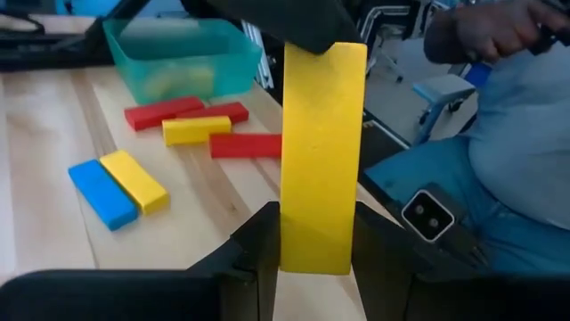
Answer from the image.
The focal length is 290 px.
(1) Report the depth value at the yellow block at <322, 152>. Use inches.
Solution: approx. 3.5 inches
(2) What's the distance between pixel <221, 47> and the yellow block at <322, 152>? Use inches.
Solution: approx. 17.6 inches
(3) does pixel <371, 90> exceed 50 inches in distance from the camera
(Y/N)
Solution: Y
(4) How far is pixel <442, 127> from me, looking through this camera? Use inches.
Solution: approx. 74.3 inches
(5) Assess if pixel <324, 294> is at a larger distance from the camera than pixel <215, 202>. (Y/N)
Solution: N
